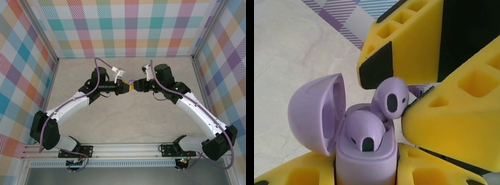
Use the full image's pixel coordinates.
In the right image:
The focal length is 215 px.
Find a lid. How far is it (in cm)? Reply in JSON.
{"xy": [315, 114], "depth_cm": 6.5}
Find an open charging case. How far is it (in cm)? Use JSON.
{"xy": [363, 168], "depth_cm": 6.1}
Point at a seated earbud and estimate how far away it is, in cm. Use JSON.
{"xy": [365, 133], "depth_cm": 6.4}
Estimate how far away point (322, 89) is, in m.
0.073
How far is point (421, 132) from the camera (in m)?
0.077
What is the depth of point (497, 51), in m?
0.077
